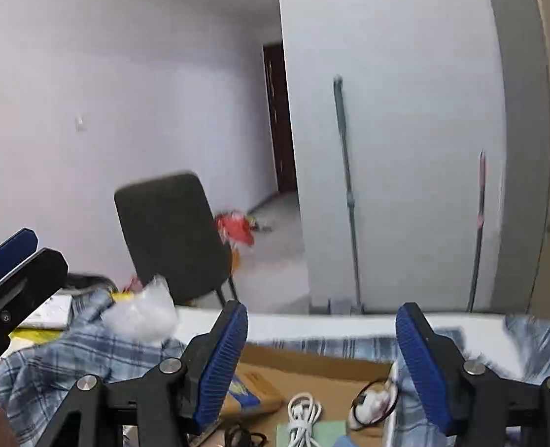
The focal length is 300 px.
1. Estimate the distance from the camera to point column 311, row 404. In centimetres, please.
27.3 cm.
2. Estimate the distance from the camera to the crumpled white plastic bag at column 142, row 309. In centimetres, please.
44.5 cm.
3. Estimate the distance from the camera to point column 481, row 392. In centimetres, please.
5.5 cm.
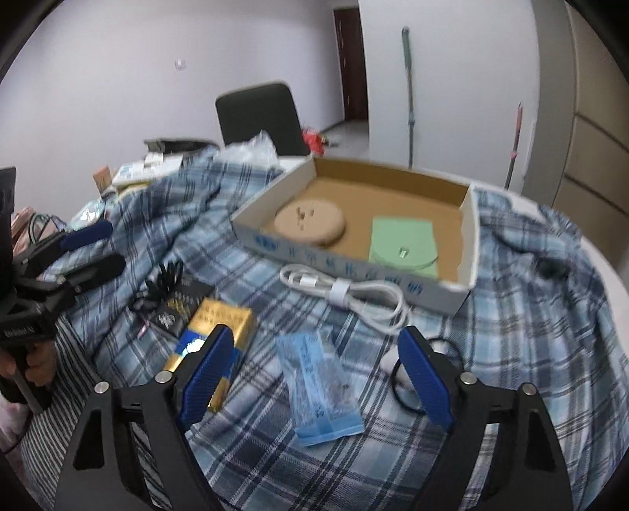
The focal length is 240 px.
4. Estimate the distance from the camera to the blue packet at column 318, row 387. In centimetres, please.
12.5 cm.
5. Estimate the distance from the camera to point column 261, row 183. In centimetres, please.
34.6 cm.
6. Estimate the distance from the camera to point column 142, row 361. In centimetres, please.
17.5 cm.
